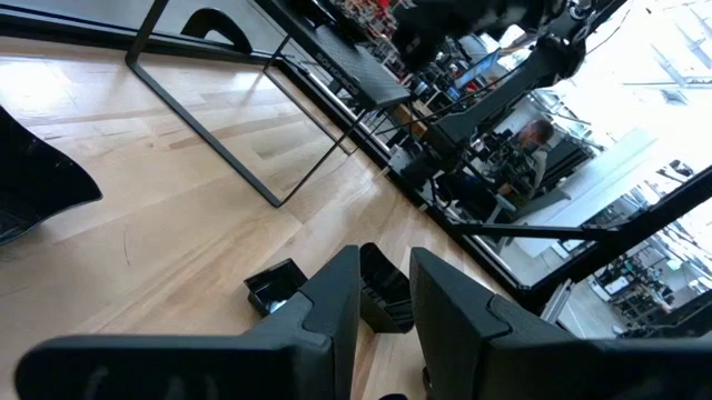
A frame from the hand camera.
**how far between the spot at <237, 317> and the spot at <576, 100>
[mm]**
Roughly 4693 mm.

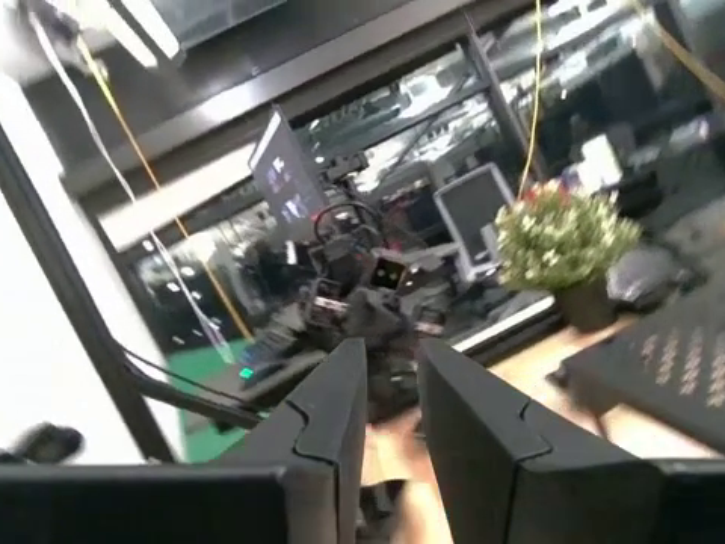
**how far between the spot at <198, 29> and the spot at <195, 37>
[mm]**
Roughly 54 mm.

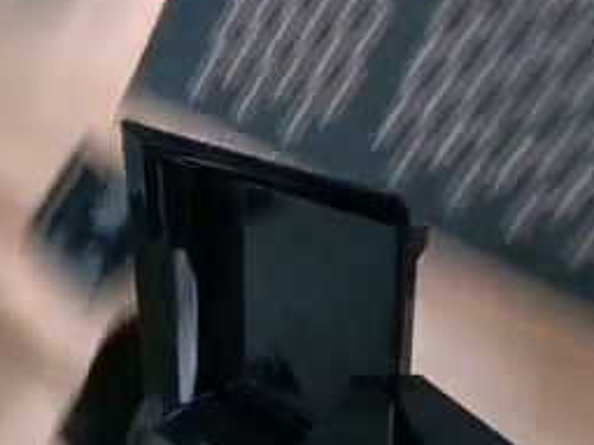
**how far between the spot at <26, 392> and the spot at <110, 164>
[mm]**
Roughly 133 mm.

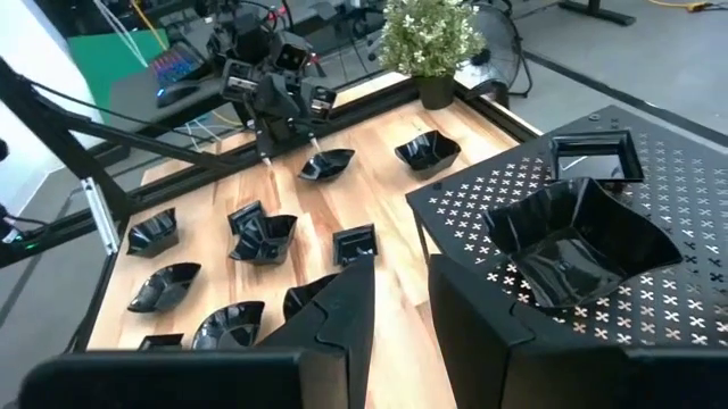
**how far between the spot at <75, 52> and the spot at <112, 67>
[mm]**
Roughly 264 mm.

